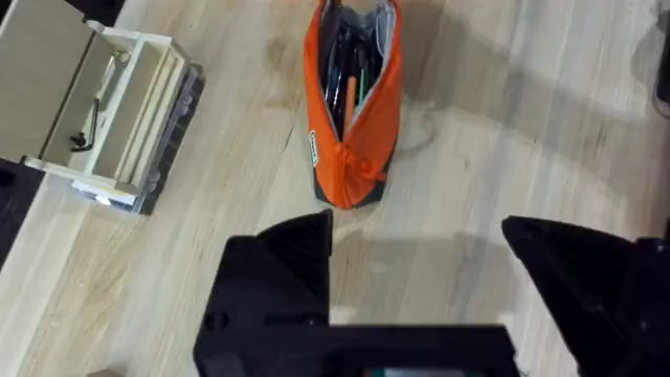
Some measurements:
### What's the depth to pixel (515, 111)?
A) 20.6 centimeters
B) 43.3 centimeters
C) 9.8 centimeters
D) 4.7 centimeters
B)

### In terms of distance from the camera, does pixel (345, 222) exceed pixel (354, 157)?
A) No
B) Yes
B)

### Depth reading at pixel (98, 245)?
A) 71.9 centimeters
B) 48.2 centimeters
B)

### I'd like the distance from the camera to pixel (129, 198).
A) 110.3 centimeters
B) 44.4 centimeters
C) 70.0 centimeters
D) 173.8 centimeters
B)

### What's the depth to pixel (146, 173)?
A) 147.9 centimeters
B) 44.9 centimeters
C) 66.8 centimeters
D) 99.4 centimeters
B)

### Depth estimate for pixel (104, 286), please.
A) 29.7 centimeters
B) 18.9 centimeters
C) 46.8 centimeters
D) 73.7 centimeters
C)

